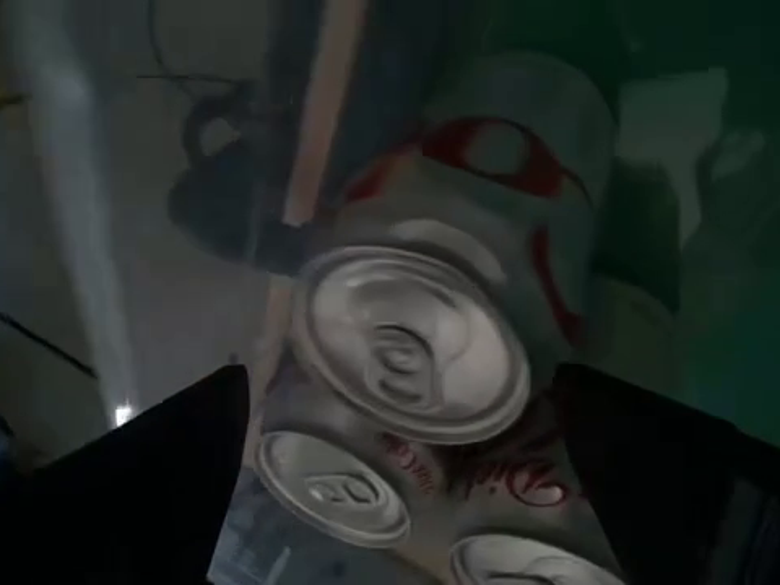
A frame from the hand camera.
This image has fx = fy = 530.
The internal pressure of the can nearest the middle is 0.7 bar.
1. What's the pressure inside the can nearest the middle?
The pressure inside that can is 0.7 bar.
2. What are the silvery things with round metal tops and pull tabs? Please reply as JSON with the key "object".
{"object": "drink cans"}
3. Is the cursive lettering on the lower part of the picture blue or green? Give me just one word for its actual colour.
Red
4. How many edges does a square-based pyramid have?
Eight edges
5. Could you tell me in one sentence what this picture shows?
In a dim scene, a gripper's dark jaws frame a few silver drink cans with red lettering, with their tops facing the camera.
6. From fingertips to the can at [413, 345], what's the distance?
about 12 millimetres
